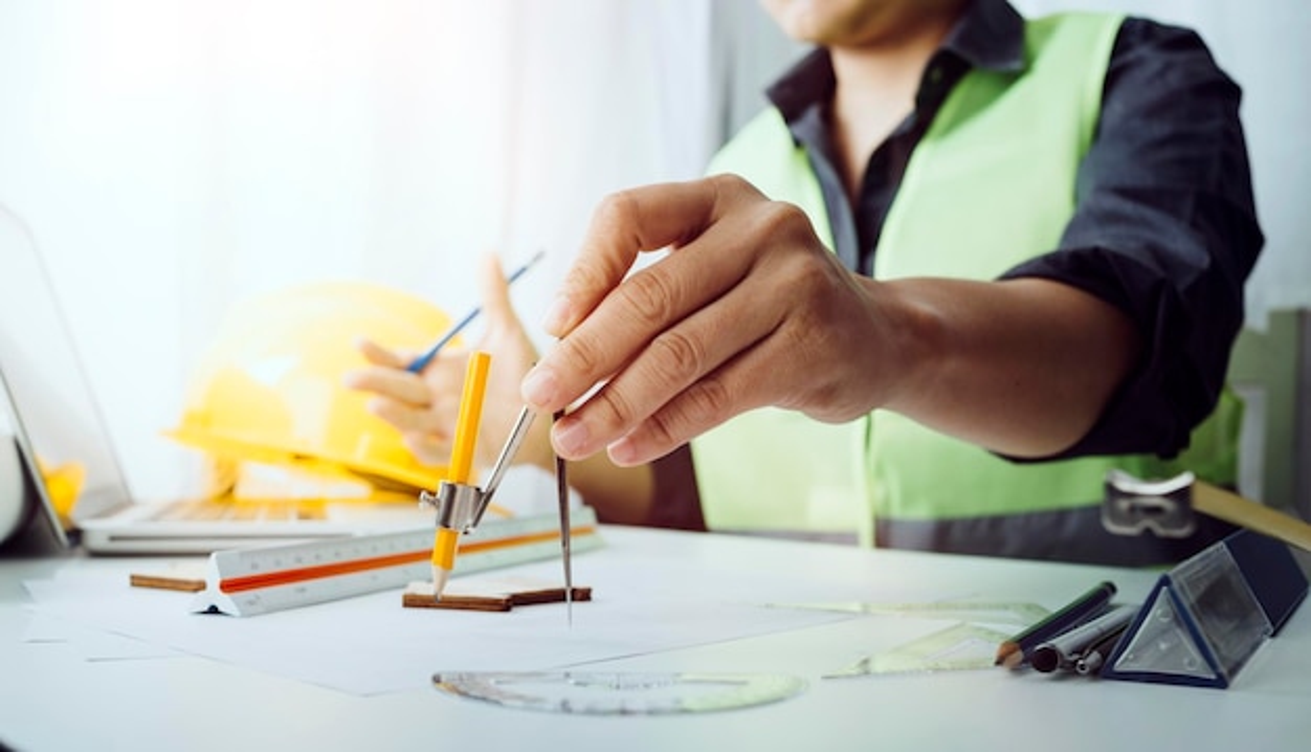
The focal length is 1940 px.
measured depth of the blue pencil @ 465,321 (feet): 4.7
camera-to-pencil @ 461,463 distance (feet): 3.2
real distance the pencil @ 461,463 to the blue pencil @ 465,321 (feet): 1.5
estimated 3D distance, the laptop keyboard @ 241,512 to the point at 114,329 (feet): 1.4
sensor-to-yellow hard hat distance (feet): 4.8
